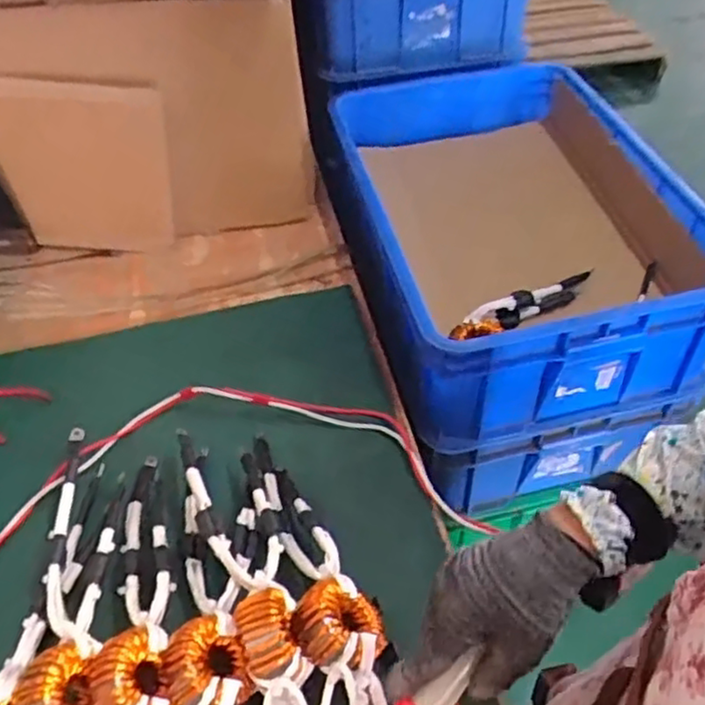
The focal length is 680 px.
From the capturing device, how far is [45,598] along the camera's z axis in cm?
60.3

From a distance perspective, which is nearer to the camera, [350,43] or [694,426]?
[694,426]

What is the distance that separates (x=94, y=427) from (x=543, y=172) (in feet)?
2.921

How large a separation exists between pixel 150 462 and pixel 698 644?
61.6cm

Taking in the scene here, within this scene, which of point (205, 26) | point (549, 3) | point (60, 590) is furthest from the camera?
point (549, 3)

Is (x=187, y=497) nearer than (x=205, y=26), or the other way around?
(x=187, y=497)

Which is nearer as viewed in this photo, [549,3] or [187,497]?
[187,497]

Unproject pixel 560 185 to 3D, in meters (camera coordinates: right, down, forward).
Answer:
(0.395, -0.317, 1.283)

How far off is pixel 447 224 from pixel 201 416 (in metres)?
0.741

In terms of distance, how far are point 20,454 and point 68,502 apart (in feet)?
0.556

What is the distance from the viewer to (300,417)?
0.785 m

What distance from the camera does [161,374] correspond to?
0.858 meters

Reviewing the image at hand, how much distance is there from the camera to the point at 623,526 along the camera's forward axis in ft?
1.299

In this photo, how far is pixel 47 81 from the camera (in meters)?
0.902

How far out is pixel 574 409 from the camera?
0.848 meters

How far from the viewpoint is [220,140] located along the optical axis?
3.291ft

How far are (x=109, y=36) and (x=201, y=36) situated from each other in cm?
11.8

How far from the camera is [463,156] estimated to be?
1184 millimetres

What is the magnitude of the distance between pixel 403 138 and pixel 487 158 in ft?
0.538

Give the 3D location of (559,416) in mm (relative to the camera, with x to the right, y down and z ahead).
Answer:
(262, 81, 848)

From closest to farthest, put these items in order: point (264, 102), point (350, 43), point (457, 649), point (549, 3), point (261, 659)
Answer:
point (457, 649) → point (261, 659) → point (264, 102) → point (350, 43) → point (549, 3)

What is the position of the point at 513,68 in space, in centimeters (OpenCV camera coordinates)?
(26.7, -46.8, 112.8)

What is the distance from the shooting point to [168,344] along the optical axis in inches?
34.70
